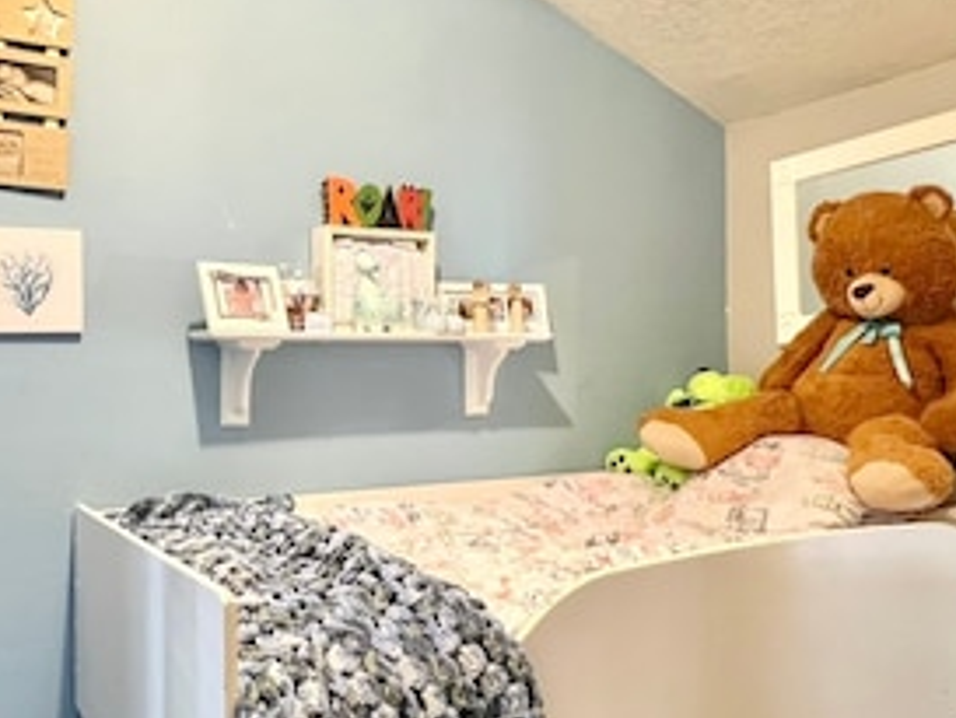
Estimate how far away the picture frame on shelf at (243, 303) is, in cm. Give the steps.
Endpoints: (200, 298), (286, 298)
Real span ≈ 17.0 cm
Apparent span = 286 - 200 = 86 px
Focal length ≈ 900 px
Distance = focal length * real span / apparent span = 900 * 17.0 / 86 = 177.9 cm
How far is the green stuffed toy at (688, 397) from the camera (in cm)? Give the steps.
Endpoints: (739, 374), (636, 477)
Real span ≈ 35.1 cm
Apparent span = sqrt((739 - 636)^2 + (477 - 374)^2) = 146 px
Distance = focal length * real span / apparent span = 900 * 35.1 / 146 = 216.4 cm
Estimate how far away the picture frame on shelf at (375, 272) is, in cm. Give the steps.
Endpoints: (312, 279), (438, 279)
Real span ≈ 27.1 cm
Apparent span = 438 - 312 = 126 px
Distance = focal length * real span / apparent span = 900 * 27.1 / 126 = 193.6 cm
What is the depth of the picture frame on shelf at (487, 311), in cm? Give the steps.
Endpoints: (439, 309), (548, 313)
Real span ≈ 25.2 cm
Apparent span = sqrt((548 - 439)^2 + (313 - 309)^2) = 109 px
Distance = focal length * real span / apparent span = 900 * 25.2 / 109 = 208.1 cm
